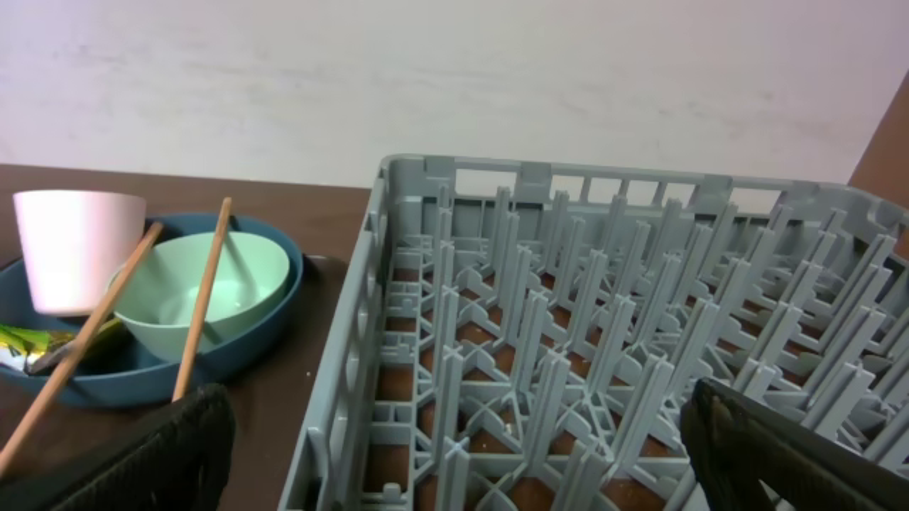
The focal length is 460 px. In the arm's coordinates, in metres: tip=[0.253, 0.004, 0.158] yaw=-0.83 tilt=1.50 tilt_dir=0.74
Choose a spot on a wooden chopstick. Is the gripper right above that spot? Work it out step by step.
Wooden chopstick: pixel (64, 369)
Going straight down, the gripper lands: below the picture
Error right in the picture ≈ -0.198 m
Error up in the picture ≈ 0.113 m
Picture right, in the arm's axes = (cos(yaw), sin(yaw)) = (cos(-0.83), sin(-0.83)) = (0.675, -0.738)
Picture up, in the arm's axes = (-sin(yaw), cos(yaw)) = (0.738, 0.675)
Move = error right · picture right + error up · picture up = -0.198 · (0.675, -0.738) + 0.113 · (0.738, 0.675) = (-0.050, 0.222) m
New position = tip + move = (0.253, 0.004) + (-0.050, 0.222) = (0.203, 0.226) m
Length of the move = √((-0.050)² + 0.222²) = 0.228 m
Lined up (within 0.02 m)? 0.228 ≥ 0.02, so no
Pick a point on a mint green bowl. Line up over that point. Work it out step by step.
Mint green bowl: pixel (156, 304)
Going straight down, the gripper lands: below the picture
Error right in the picture ≈ -0.218 m
Error up in the picture ≈ 0.218 m
Picture right, in the arm's axes = (cos(yaw), sin(yaw)) = (cos(-0.83), sin(-0.83)) = (0.675, -0.738)
Picture up, in the arm's axes = (-sin(yaw), cos(yaw)) = (0.738, 0.675)
Move = error right · picture right + error up · picture up = -0.218 · (0.675, -0.738) + 0.218 · (0.738, 0.675) = (0.014, 0.308) m
New position = tip + move = (0.253, 0.004) + (0.014, 0.308) = (0.267, 0.312) m
Length of the move = √(0.014² + 0.308²) = 0.308 m
Lined up before moving (within 0.02 m)? 0.308 ≥ 0.02, so no
